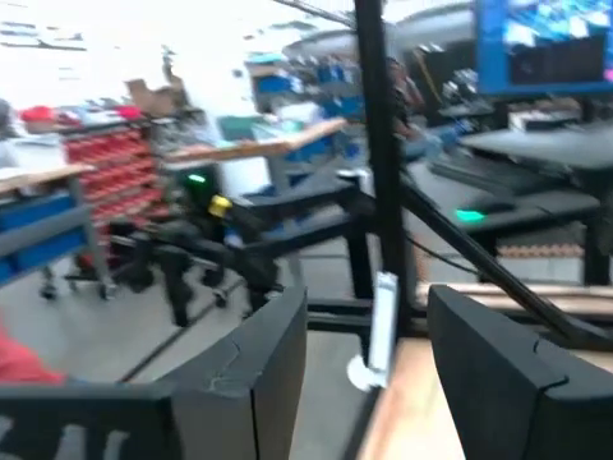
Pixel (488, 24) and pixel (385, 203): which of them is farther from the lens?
Farther: pixel (488, 24)

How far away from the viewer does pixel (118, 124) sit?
It's about 3.57 meters away.

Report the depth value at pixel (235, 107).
Around 4.34 meters.

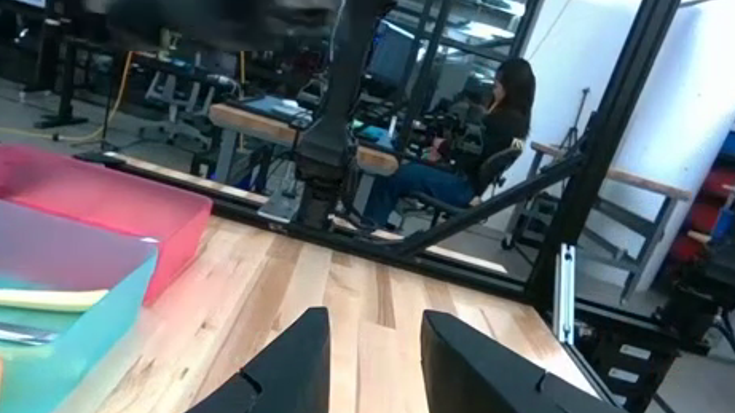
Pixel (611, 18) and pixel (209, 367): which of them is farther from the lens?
Farther: pixel (611, 18)

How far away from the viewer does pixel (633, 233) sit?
It's about 3.66 meters away.

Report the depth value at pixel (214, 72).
Around 3.64 meters.

